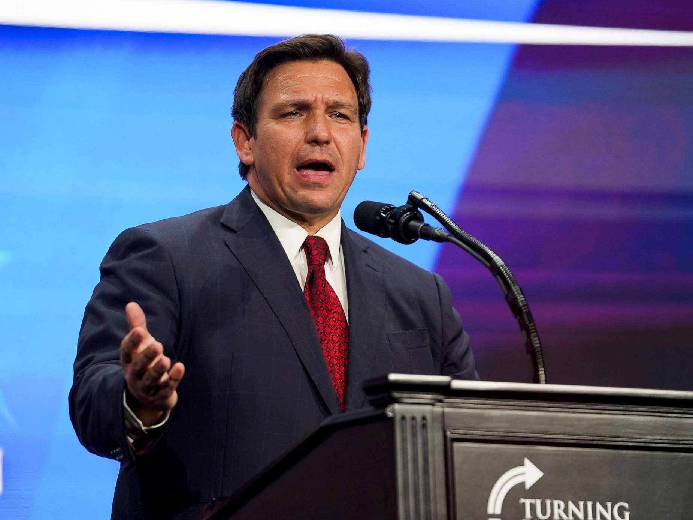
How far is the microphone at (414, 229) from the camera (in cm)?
747.6
